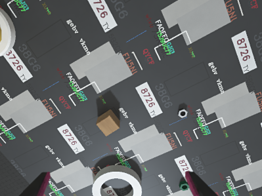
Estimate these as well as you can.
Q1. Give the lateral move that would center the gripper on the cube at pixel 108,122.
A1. I'd say 1.6 cm left.

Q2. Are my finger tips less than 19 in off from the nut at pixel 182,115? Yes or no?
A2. Yes.

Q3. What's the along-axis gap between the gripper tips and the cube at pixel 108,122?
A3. 25.3 cm.

